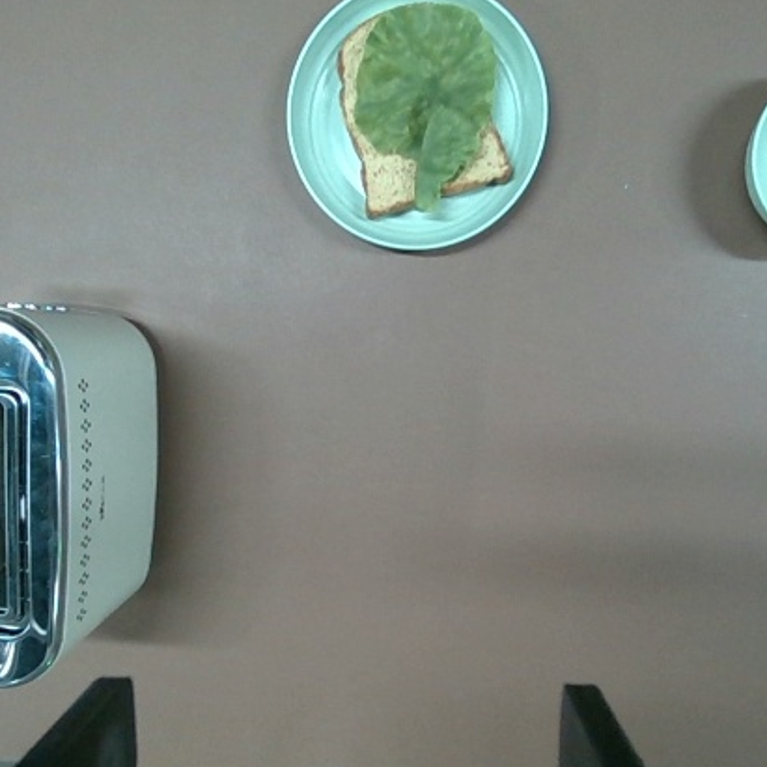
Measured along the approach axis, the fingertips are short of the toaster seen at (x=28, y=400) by 11.2 in.
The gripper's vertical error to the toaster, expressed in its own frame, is 2.7 in up.
